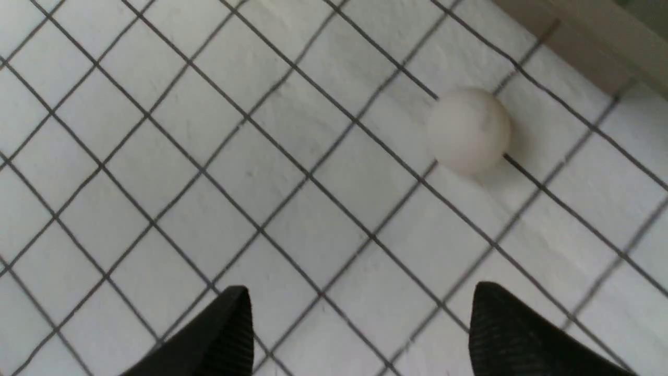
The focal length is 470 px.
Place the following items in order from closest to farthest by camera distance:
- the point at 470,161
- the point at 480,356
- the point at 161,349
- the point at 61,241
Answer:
1. the point at 161,349
2. the point at 480,356
3. the point at 470,161
4. the point at 61,241

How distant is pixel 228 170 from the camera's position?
10.62 inches

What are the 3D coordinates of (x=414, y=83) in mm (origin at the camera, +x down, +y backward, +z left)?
(-62, -262, -39)

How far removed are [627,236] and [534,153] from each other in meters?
0.060

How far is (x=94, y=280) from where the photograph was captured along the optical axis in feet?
0.890

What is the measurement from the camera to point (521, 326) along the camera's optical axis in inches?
3.63

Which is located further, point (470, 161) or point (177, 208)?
point (177, 208)

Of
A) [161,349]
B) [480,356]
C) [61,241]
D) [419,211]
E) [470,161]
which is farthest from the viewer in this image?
[61,241]

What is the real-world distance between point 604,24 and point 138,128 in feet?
0.796

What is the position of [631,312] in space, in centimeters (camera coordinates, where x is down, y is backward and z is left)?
(5.6, -23.0, -13.9)

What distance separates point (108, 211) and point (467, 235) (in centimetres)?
20.3

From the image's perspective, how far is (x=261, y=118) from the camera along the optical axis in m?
0.272

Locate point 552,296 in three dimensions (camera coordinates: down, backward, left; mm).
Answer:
(50, -235, -103)

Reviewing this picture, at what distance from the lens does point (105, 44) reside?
29.3 cm

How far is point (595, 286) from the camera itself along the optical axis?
0.234 m

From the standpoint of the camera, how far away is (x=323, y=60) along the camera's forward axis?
10.68 inches

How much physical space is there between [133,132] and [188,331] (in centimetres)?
22.2

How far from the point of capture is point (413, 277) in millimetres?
246

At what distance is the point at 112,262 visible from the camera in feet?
0.890

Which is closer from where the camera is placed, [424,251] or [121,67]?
[424,251]

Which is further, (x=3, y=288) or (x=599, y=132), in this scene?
(x=3, y=288)

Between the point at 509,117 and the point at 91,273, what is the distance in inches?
9.78

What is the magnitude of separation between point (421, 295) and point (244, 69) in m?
0.162
